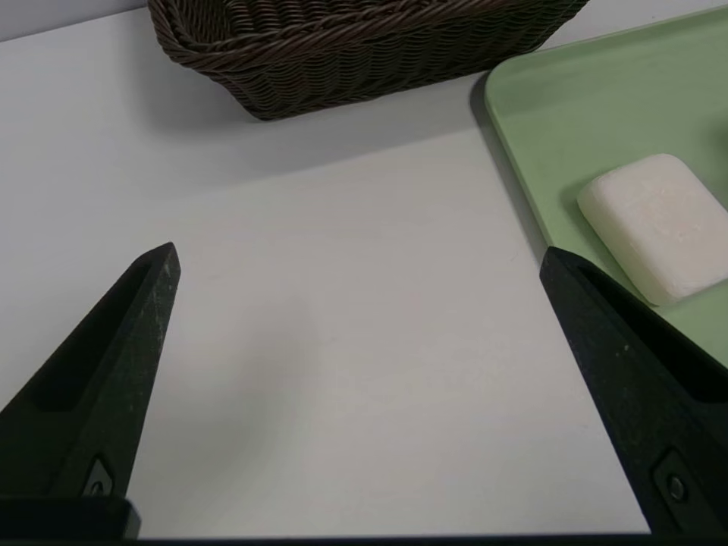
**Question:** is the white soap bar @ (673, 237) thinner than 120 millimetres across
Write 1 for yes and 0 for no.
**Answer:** 1

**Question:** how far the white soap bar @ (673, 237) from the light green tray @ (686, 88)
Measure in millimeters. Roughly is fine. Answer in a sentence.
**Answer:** distance from the white soap bar @ (673, 237) to the light green tray @ (686, 88) is roughly 146 millimetres

